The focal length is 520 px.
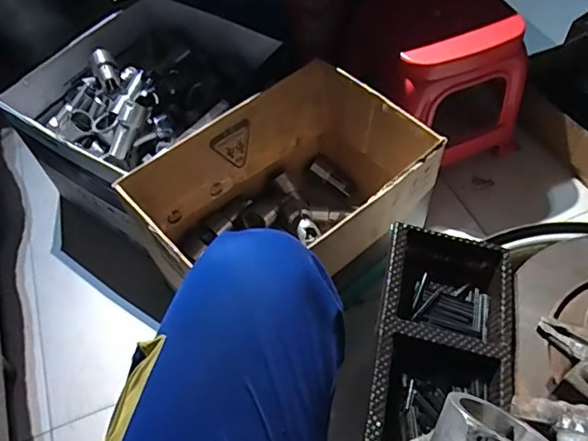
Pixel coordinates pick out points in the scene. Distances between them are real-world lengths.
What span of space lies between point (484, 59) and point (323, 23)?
0.285 metres

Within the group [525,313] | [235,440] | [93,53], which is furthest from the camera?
[93,53]

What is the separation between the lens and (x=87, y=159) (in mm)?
789

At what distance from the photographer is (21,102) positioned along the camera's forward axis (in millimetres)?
824

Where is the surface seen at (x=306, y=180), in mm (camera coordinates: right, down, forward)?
(23, -74, 947)

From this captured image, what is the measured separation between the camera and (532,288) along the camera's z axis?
497mm

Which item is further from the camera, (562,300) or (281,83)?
(281,83)

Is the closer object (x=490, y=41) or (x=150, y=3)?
(x=490, y=41)

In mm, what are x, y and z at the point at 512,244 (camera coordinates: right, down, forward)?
(224, 24, 534)

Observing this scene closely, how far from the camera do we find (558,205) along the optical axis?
93.8 cm

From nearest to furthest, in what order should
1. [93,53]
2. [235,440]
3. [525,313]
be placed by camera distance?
1. [235,440]
2. [525,313]
3. [93,53]

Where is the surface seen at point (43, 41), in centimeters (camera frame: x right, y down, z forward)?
(-52.6, -37.6, 109.0)

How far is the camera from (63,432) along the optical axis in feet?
2.611

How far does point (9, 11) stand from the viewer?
983mm

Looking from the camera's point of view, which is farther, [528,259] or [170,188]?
[170,188]

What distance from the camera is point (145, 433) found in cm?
37.3

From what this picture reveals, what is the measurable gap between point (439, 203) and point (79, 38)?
0.694m

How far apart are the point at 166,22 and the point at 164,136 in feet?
0.823

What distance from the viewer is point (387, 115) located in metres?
0.754

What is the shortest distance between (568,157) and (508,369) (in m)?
0.652

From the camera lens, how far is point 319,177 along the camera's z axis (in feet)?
3.125

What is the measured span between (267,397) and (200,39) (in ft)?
2.320

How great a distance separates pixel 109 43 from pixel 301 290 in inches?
27.24
